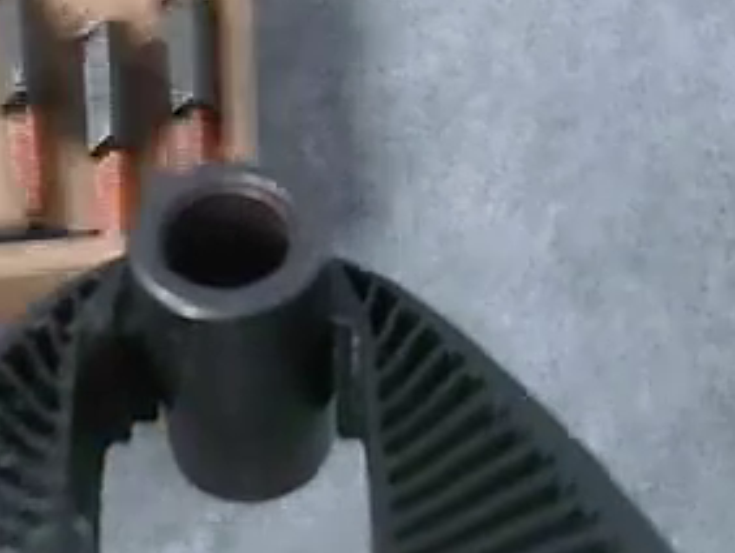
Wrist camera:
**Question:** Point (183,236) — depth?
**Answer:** 12.3 centimetres.

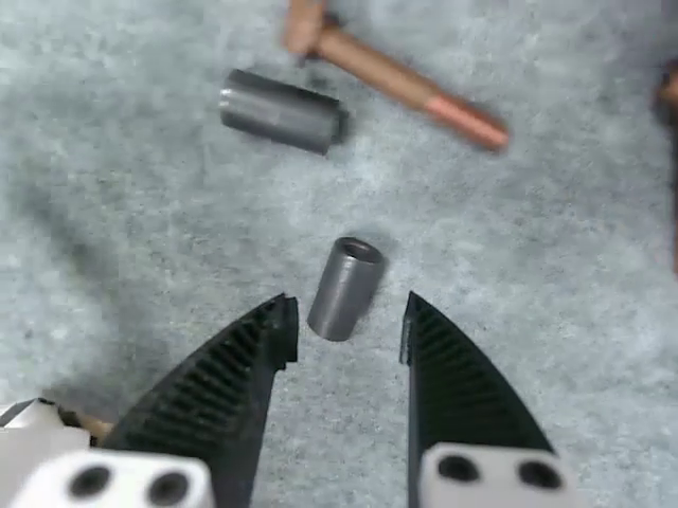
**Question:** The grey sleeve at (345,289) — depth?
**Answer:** 16.3 centimetres.

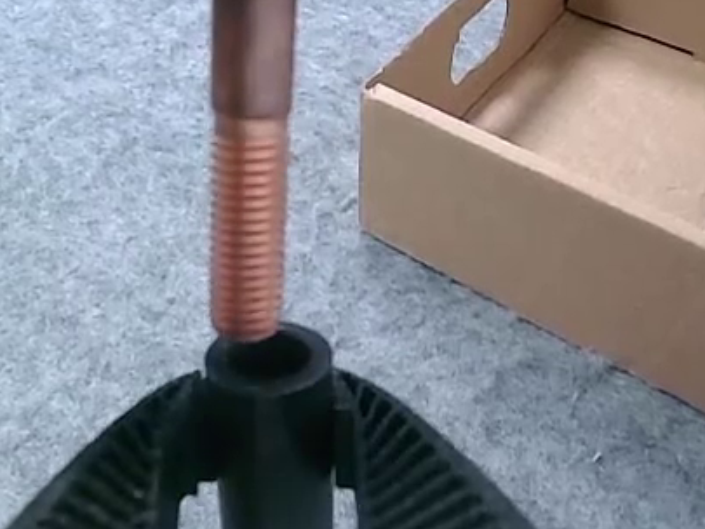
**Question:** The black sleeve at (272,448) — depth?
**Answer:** 11.8 centimetres.

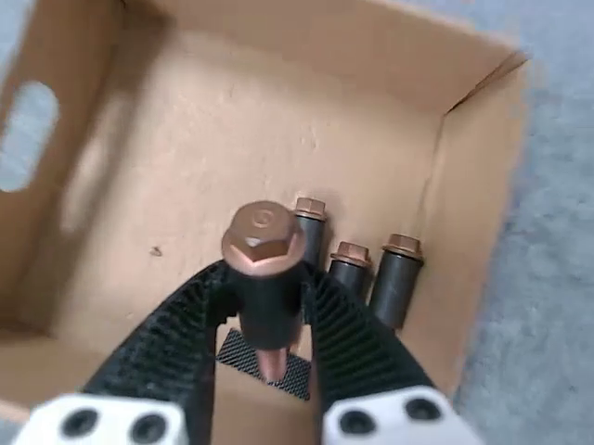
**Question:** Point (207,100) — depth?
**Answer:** 21.4 centimetres.

